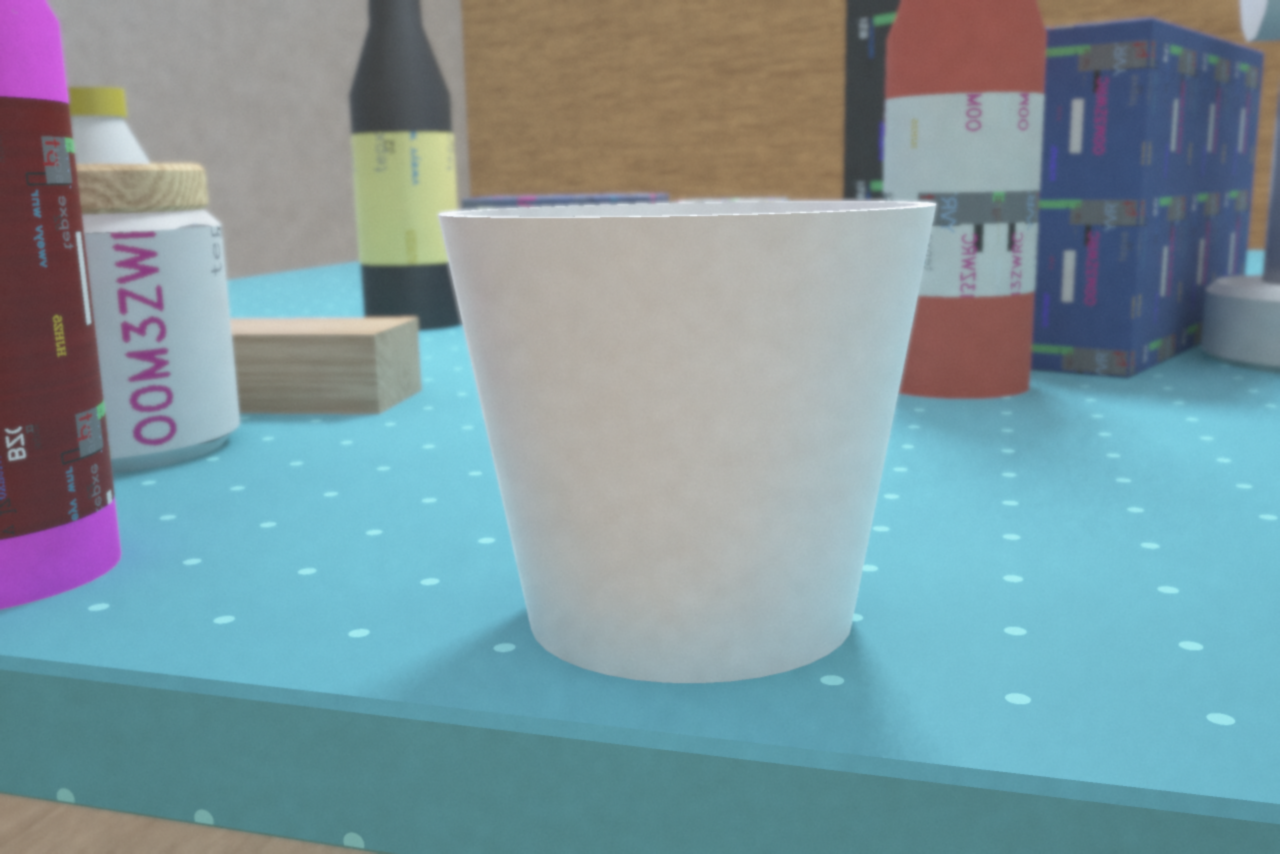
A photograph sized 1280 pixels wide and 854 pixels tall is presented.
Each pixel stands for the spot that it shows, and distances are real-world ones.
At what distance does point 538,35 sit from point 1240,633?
4401 millimetres

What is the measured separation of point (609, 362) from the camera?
0.615 feet

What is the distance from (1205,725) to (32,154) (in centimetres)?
24.8

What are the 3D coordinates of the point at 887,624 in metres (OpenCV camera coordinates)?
(0.049, 0.039, 0.232)

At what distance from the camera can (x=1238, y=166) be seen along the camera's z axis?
60.2 cm

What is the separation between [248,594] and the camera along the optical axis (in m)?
0.257

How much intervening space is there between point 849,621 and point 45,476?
17.3cm

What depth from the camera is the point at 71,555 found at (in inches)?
10.29

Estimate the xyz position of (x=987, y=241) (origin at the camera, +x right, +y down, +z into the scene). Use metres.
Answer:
(0.132, -0.070, 0.446)

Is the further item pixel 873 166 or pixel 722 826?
pixel 873 166

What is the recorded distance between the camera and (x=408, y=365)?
486mm

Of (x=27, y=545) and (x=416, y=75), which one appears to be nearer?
(x=27, y=545)

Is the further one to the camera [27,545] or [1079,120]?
[1079,120]

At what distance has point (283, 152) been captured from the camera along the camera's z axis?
4065 millimetres

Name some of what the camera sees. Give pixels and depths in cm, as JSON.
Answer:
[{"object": "box", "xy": [1139, 190], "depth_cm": 47.9}]

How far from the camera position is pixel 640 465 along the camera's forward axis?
0.193 metres

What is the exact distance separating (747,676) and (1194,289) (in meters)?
0.443

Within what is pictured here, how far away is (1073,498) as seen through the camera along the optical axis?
31.8cm
